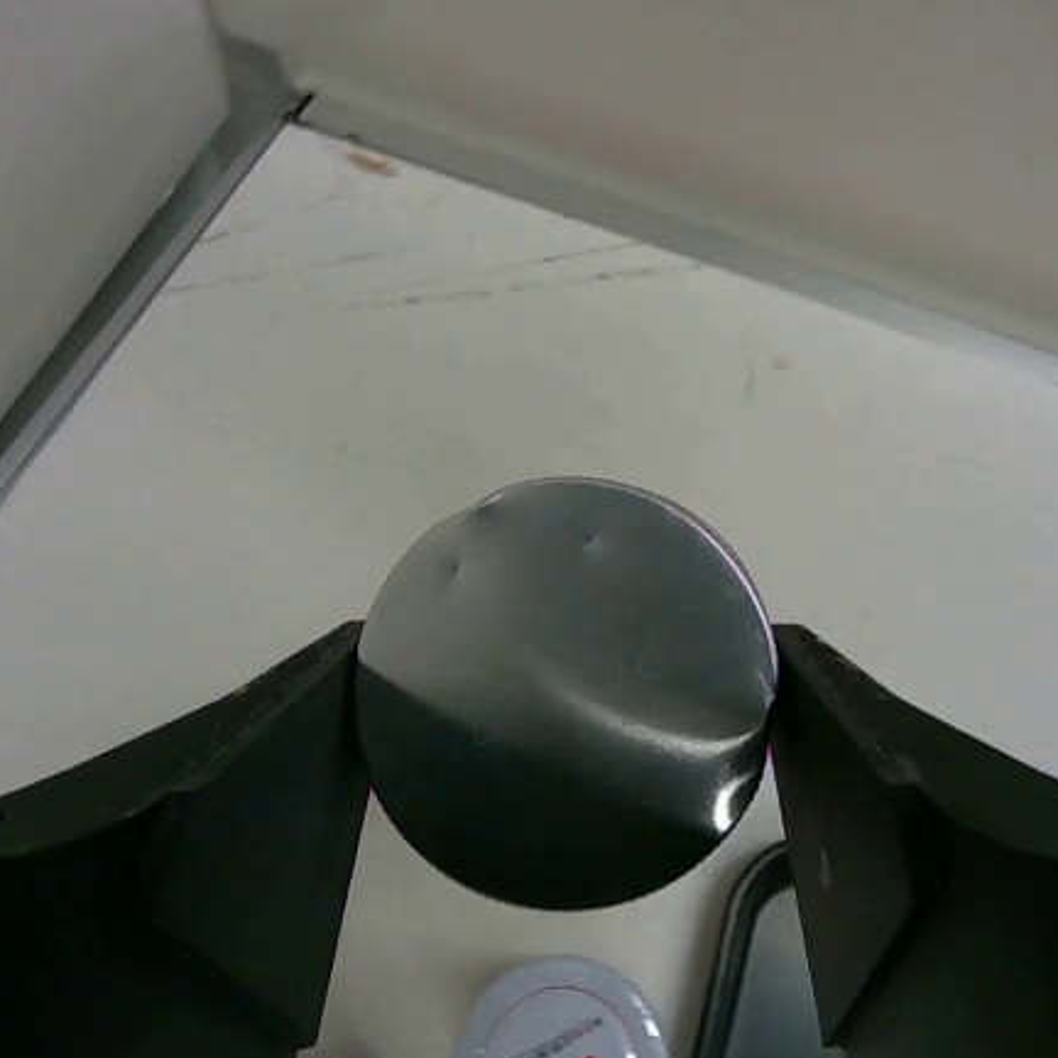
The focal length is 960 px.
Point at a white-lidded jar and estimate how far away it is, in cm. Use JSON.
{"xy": [554, 1046], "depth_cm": 26.4}
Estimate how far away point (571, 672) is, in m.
0.123
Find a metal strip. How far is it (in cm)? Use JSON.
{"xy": [62, 380], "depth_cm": 45.3}
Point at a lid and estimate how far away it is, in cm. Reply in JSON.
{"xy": [566, 686], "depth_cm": 12.3}
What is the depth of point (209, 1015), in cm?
8.5
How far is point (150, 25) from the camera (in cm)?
50.4
